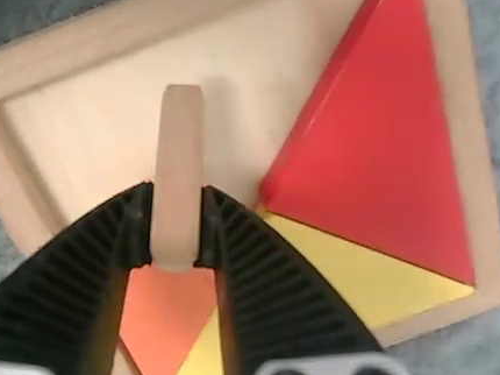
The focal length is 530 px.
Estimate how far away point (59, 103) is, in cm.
12.6
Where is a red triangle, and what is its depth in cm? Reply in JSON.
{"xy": [361, 171], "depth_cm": 13.5}
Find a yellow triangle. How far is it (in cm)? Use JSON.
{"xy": [387, 290], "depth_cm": 14.9}
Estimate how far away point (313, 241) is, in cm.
14.0
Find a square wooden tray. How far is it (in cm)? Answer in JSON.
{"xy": [48, 115], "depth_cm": 12.6}
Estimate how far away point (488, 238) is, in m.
0.145
